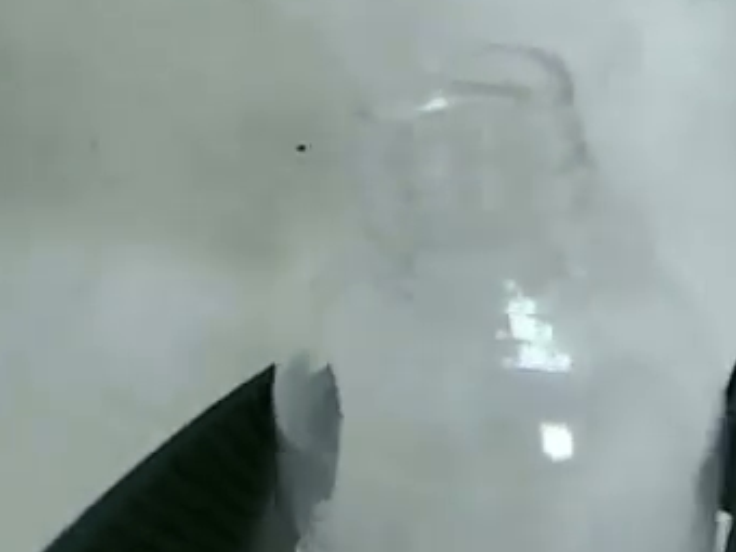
In three-dimensional space, how far apart are the spot at pixel 672,200 and the spot at pixel 624,284 (millimetres)? A rough figure will do. Digits only.
13

How far into the scene is the spot at pixel 180,312, counting from the camera (millimetres)? A rough figure will do. Digits only.
142

Is it the case that the spot at pixel 624,284 lies farther from the camera than the spot at pixel 198,462? (yes/no)
yes

Length of the straight line joining the spot at pixel 730,263 and the spot at pixel 180,312 (millimetres)? A rough figure will do. Digits only.
77

what depth is the spot at pixel 730,263 at
In millimetres, please. A rough figure will do. Digits only.
130

If I'm looking through this camera, how far away is the spot at pixel 230,96 (millimetres)? A rough figure will do. Digits only.
127

Compute the norm of the vector from the spot at pixel 198,462 to the spot at pixel 345,42. In millimetres, please. A rough figure will do. Digits only.
53

